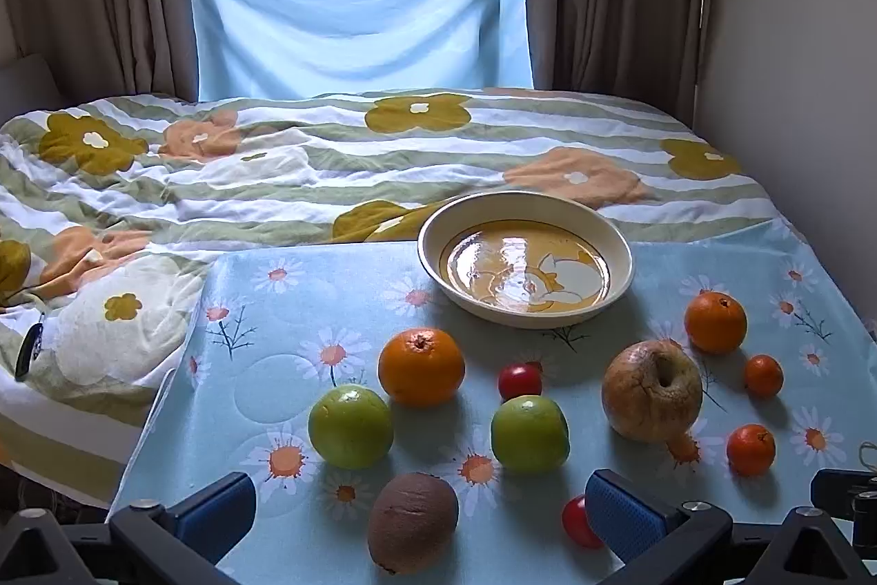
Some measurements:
> What's the distance to the light blue daisy cloth seen at x=283, y=324 from the camera position, in inches? Just the number.
17.7
> What's the distance to the brown kiwi seen at x=414, y=514 from the camera position, in inches? Just the number.
11.2
> What's the distance to the flowered quilt seen at x=96, y=215 from the camera position, in inches? Just the number.
38.0
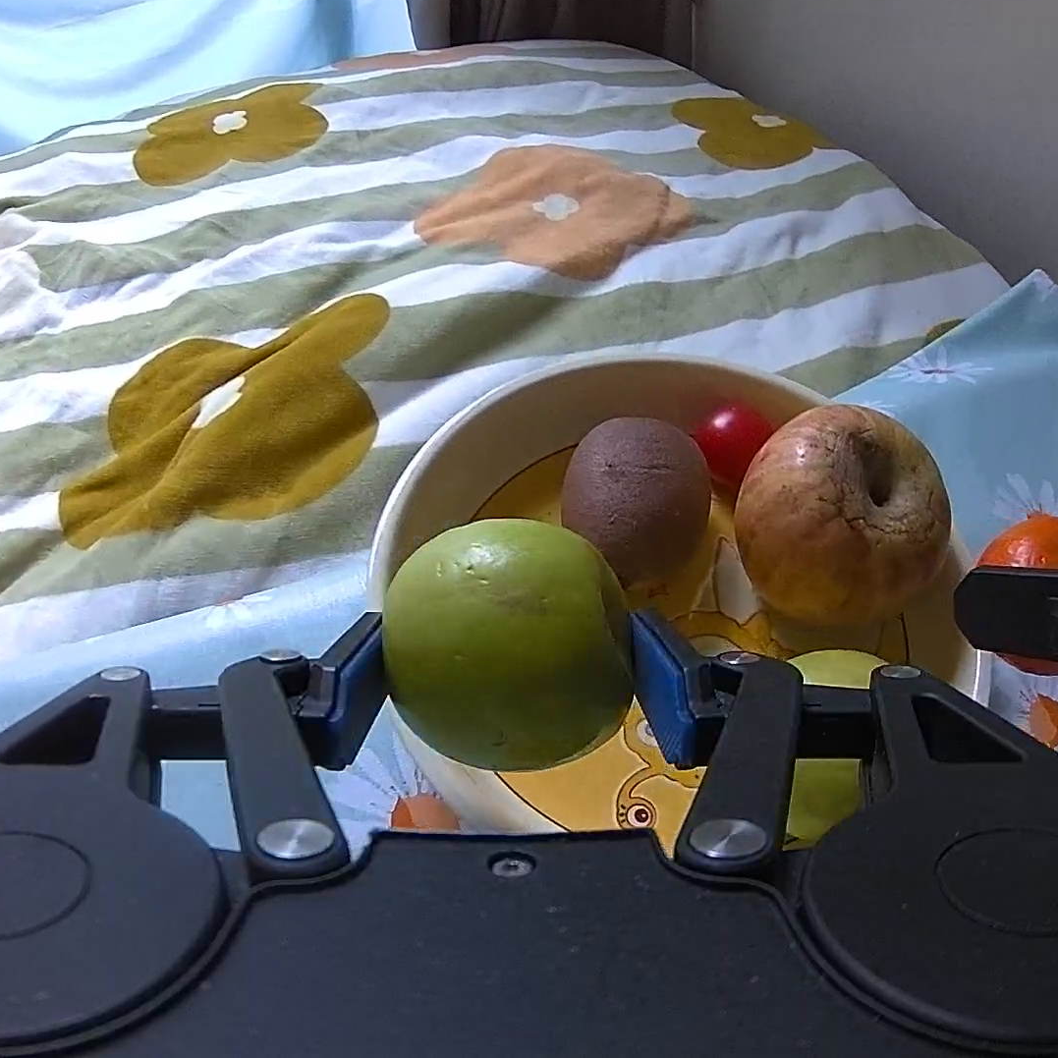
> What's the distance to the red tomato seen at x=733, y=434 from the camera position, in inches? Just the number.
10.4
> What's the distance to the green apple seen at x=504, y=621 from the camera position, in inches? Just the number.
4.8
> What's the distance to the bowl seen at x=499, y=457 from the camera position, in inches? Just the number.
10.3
